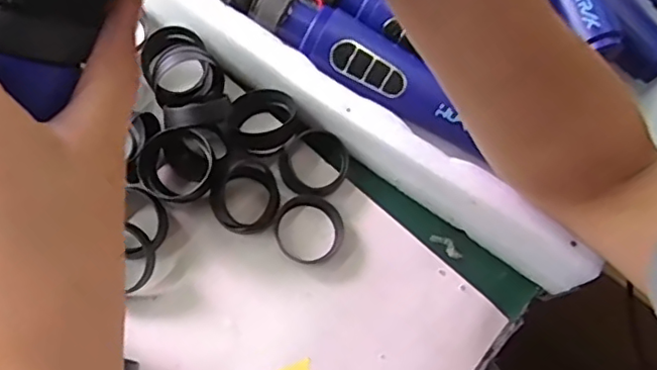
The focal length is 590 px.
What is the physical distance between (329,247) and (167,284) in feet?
0.345

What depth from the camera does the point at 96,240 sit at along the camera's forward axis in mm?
163

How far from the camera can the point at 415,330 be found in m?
0.368

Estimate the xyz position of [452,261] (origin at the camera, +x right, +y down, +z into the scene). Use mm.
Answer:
(80, 51, 393)

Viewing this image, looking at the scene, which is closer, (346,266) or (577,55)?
(577,55)

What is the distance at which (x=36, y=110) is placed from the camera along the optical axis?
164 mm

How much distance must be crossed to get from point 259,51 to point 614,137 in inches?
8.08

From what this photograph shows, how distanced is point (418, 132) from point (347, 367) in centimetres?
15.3

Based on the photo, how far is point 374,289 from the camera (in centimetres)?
37.5

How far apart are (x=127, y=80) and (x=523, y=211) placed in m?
0.262

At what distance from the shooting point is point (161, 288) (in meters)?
0.345

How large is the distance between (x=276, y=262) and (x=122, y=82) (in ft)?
0.669

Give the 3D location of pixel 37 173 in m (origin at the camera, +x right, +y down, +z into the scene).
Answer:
(-0.076, -0.003, 0.149)

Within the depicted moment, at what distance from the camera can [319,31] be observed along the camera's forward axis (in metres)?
0.376

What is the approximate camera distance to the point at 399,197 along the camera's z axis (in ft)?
1.326

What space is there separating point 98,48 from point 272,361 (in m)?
0.225

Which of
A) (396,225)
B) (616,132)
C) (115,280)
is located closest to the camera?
(115,280)

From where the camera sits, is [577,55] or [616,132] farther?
[616,132]

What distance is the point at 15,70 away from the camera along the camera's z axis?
159 mm

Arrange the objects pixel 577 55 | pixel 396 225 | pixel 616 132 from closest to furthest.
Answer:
pixel 577 55 < pixel 616 132 < pixel 396 225

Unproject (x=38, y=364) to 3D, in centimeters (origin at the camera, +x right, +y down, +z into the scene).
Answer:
(-7.6, 4.6, 14.4)

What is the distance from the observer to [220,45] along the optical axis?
39.1 cm
